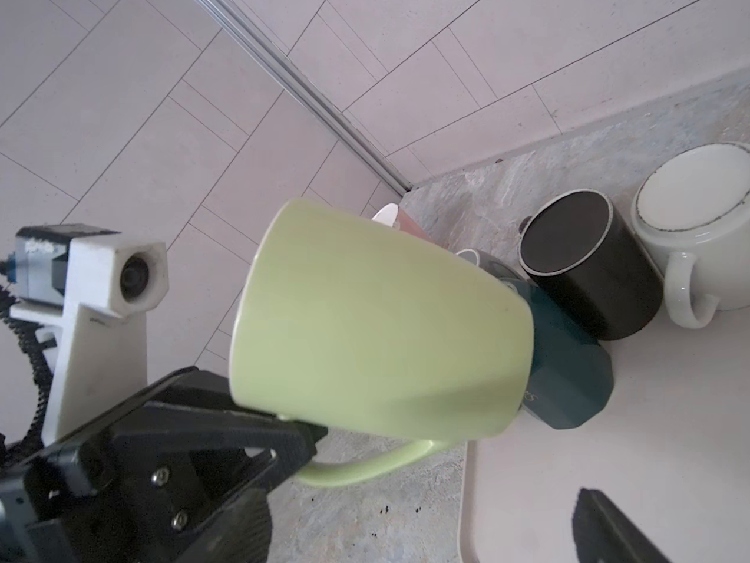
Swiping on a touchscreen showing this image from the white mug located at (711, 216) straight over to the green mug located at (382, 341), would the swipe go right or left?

left

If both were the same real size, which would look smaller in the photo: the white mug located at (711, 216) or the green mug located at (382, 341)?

the white mug

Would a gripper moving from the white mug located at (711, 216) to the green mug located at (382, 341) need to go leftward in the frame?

yes

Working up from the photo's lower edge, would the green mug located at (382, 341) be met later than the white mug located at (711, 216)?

no

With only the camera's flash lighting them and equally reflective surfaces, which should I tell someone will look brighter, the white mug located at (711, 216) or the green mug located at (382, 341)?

the green mug

